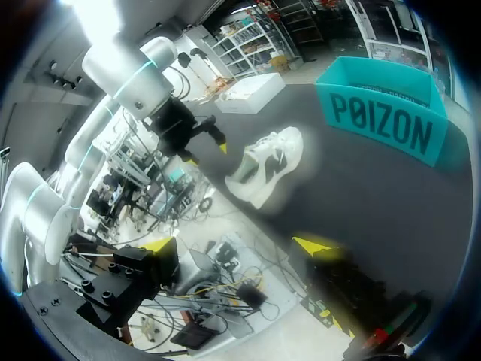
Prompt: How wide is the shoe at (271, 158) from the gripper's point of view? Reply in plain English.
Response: I'd estimate 12.4cm.

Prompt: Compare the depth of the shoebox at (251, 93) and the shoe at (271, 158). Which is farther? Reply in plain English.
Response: Probably the shoebox.

